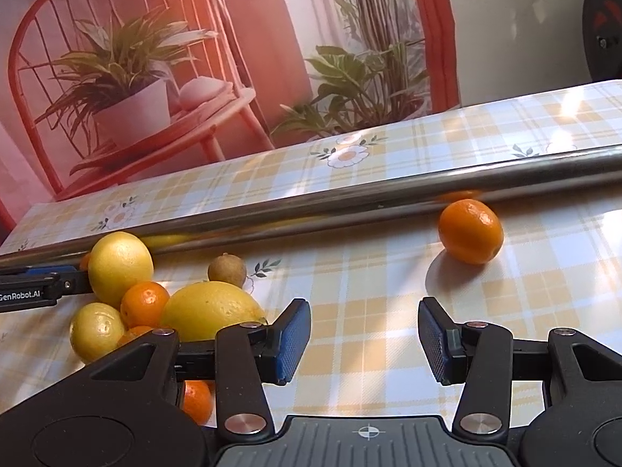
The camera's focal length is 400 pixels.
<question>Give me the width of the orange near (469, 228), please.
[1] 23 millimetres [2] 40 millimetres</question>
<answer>2</answer>
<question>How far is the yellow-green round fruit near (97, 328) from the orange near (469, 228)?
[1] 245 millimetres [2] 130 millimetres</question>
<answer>1</answer>
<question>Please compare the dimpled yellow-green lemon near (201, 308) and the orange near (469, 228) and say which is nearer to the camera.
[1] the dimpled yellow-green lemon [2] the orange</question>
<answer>1</answer>
